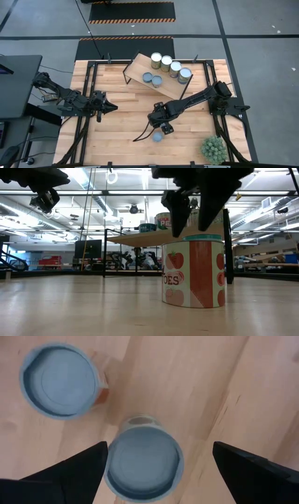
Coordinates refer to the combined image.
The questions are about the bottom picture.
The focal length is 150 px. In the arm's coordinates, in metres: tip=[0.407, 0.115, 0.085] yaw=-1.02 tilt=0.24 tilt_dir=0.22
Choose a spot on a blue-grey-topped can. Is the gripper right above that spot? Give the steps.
Blue-grey-topped can: at (142, 462)
Going straight down, the gripper lands at: (160, 442)
Gap right in the image ≈ -0.014 m
Gap up in the image ≈ -0.017 m
Image right, in the arm's axes = (cos(yaw), sin(yaw)) = (cos(-1.02), sin(-1.02)) = (0.523, -0.852)
Image up, in the arm's axes = (-sin(yaw), cos(yaw)) = (0.852, 0.523)
Move = gap right · image right + gap up · image up = -0.014 · (0.523, -0.852) + (-0.017) · (0.852, 0.523) = (-0.022, 0.003) m
Target = tip + move = (0.407, 0.115) + (-0.022, 0.003) = (0.385, 0.118) m
Length of the move = √((-0.022)² + 0.003²) = 0.022 m
Lined up (within 0.02 m)? 0.022 ≥ 0.02, so no
